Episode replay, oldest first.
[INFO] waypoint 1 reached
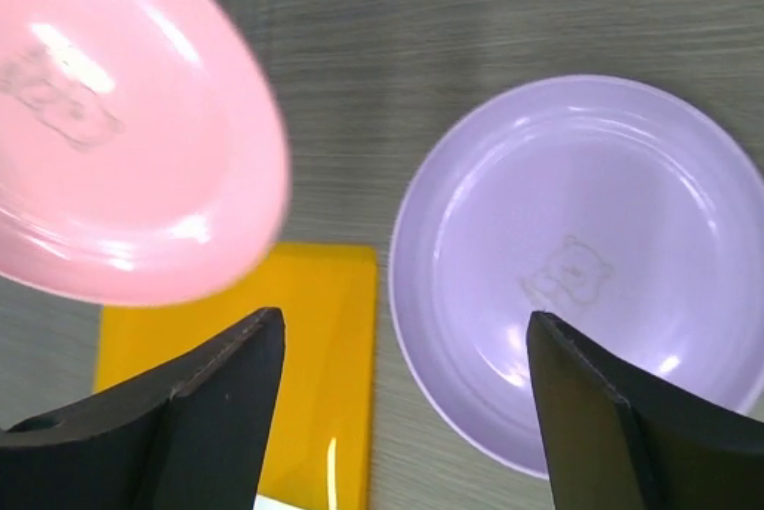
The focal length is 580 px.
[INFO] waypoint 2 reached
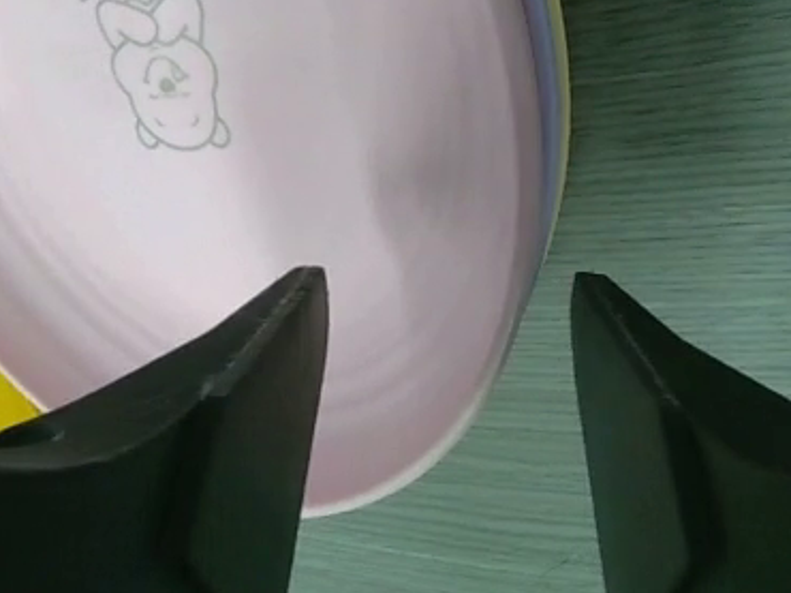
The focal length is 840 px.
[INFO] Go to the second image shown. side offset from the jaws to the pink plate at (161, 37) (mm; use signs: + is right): -64
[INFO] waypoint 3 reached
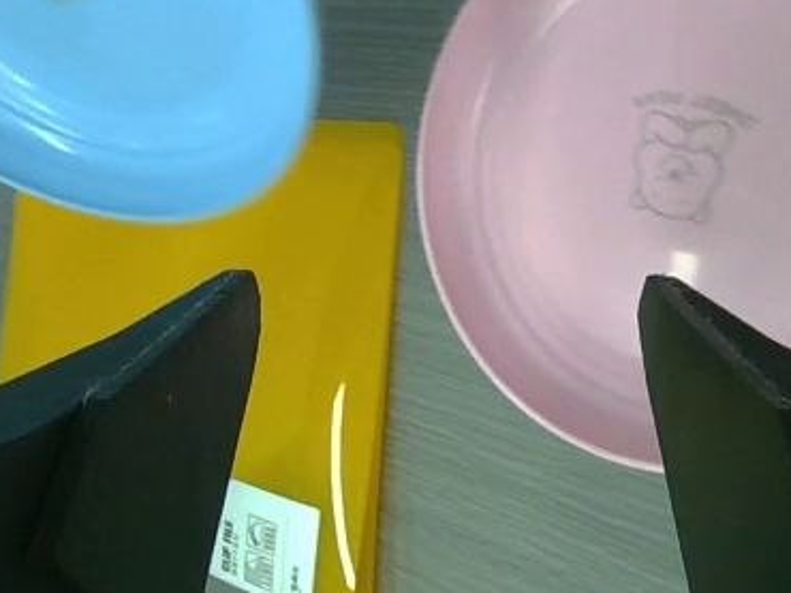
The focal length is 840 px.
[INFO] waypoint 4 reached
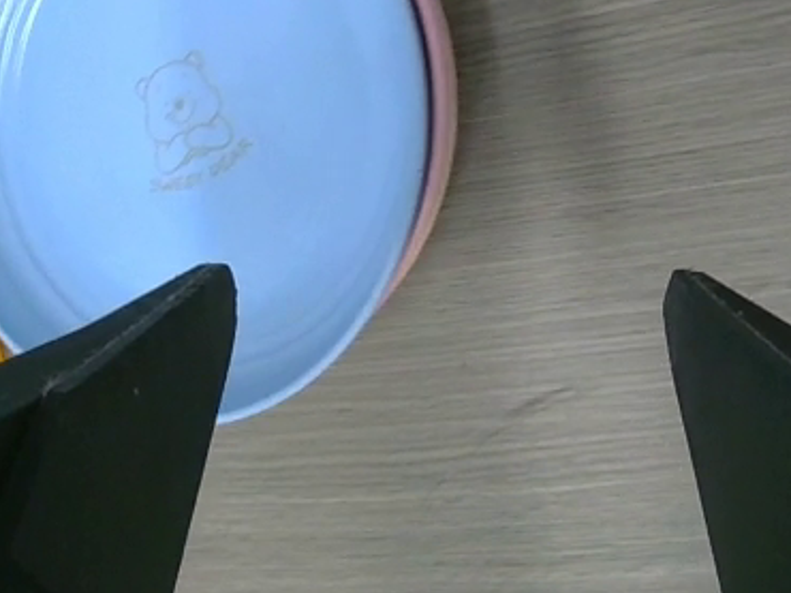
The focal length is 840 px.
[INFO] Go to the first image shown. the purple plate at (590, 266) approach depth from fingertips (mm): 100
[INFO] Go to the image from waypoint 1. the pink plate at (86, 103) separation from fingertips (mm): 177
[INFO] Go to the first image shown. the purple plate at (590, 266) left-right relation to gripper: right
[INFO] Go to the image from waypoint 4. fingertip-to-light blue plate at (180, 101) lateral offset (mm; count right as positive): -100
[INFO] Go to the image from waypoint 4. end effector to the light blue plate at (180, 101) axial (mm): 135
